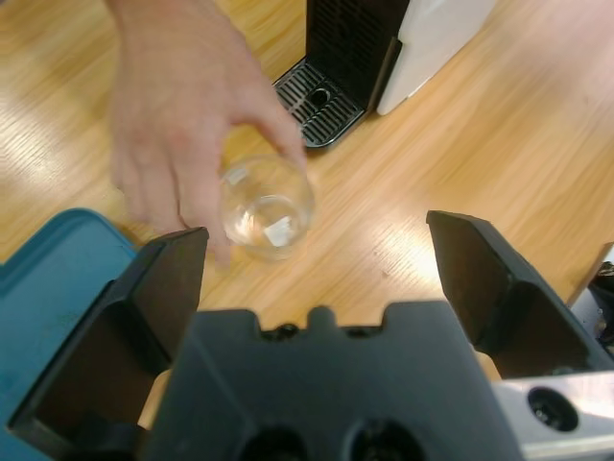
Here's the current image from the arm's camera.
- the point at (368, 228) depth: 0.291 meters
- the point at (243, 286) z distance from camera: 0.273 meters
- 3D distance between the point at (368, 228) and the point at (358, 77): 0.139 meters
- depth reading for the point at (345, 247): 0.286 meters
- distance between the point at (243, 286) and the point at (248, 266): 0.020 meters
- the point at (276, 224) z-depth: 0.281 meters
